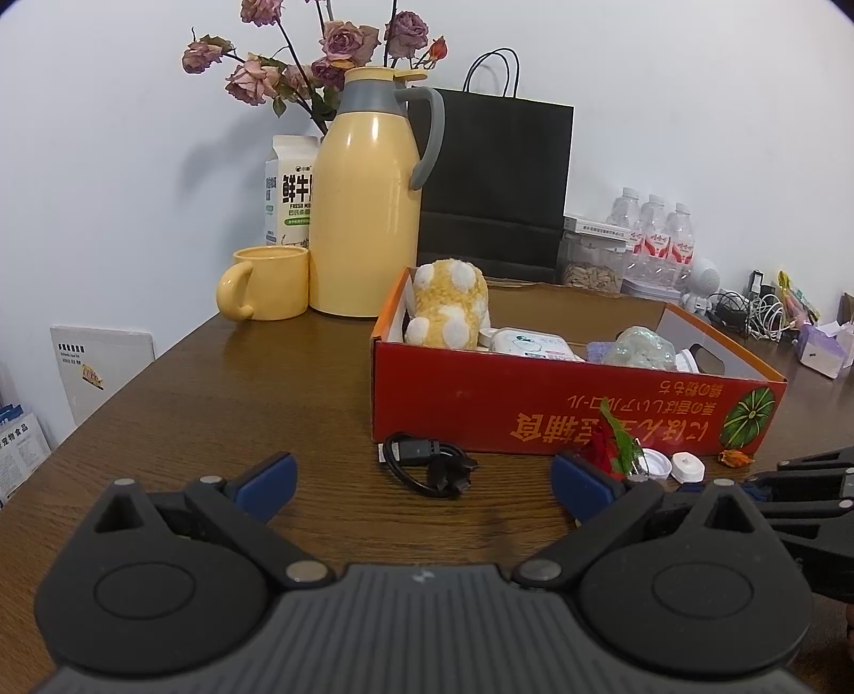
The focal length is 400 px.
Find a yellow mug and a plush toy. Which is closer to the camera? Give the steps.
Yellow mug: pixel (265, 285), depth: about 42.9 cm
Plush toy: pixel (449, 314), depth: about 29.6 cm
Depths: 29.6 < 42.9
Answer: plush toy
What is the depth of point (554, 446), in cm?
24.5
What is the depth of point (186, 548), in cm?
5.7
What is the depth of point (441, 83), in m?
0.581
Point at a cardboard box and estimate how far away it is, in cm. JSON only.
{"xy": [499, 403], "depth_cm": 23.2}
